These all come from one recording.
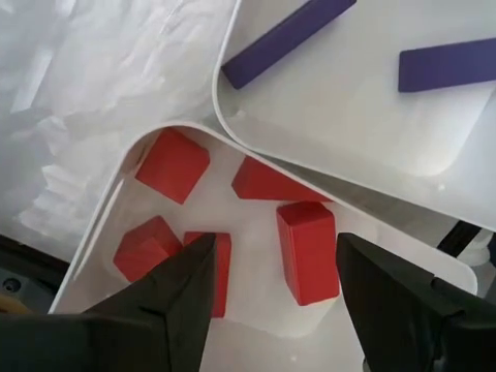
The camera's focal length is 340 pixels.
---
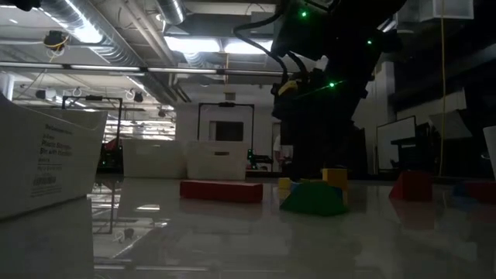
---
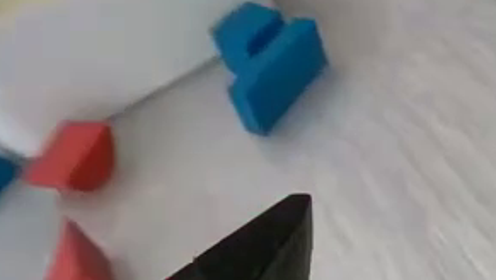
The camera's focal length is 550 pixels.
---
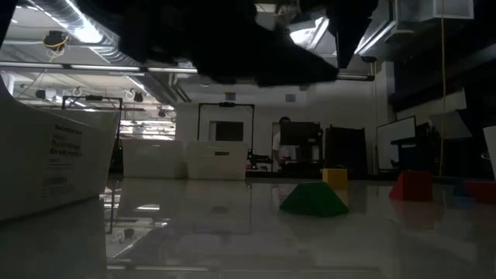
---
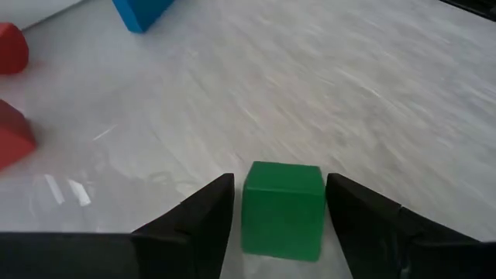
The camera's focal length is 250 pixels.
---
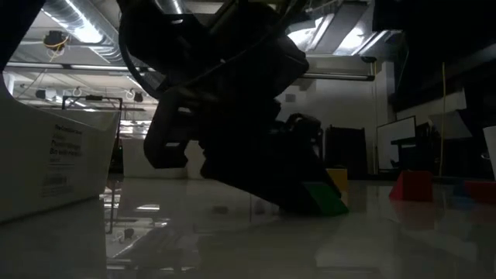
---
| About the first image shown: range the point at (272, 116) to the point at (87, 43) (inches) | 5 |
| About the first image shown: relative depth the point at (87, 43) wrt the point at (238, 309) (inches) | -3 |
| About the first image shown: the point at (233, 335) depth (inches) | 10 |
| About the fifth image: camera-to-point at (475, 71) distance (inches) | 5 |
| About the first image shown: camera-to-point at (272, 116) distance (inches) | 8 |
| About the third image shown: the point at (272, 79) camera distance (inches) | 11 |
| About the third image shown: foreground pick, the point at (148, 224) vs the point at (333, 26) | point at (148, 224) |
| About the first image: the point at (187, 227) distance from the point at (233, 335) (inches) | 3 |
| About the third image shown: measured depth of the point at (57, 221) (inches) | 12 |
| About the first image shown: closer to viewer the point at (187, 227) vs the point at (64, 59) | point at (64, 59) |
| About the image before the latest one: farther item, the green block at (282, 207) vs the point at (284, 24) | point at (284, 24) |
